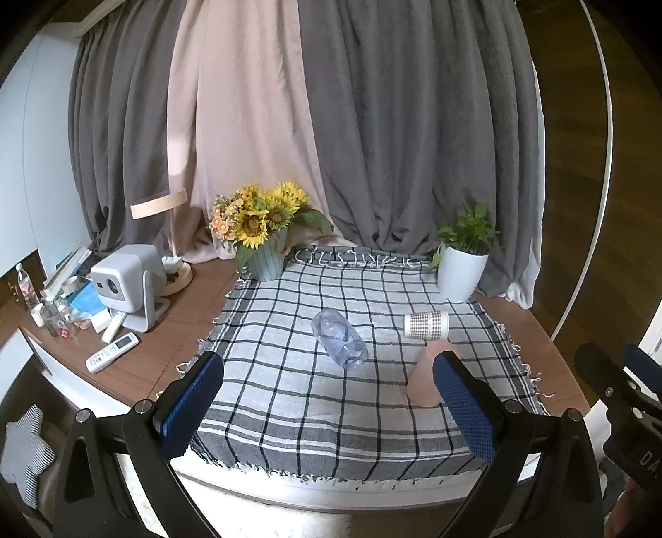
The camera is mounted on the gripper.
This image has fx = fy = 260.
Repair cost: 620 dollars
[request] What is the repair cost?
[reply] The repair cost is 620 dollars.
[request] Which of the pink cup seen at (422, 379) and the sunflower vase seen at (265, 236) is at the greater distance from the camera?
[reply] The sunflower vase
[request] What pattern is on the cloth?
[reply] Dark checked lines
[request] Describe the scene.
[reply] Robot grippers reach toward a wooden surface in front of grey and pale pink curtains. A fringed cloth holds a few cups or similar containers, with flowers and a green potted plant behind them. On the left are a lamp, a white projector-like device, a remote and some clutter.
